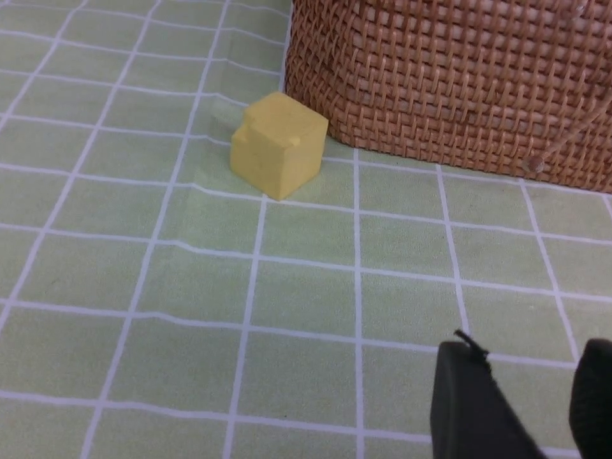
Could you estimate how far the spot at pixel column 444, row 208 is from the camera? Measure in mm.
The spot at pixel column 444, row 208 sits about 311 mm away.
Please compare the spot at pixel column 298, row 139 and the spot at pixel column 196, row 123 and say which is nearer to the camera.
It's the spot at pixel column 298, row 139.
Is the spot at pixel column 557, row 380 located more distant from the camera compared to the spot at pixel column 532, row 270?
no
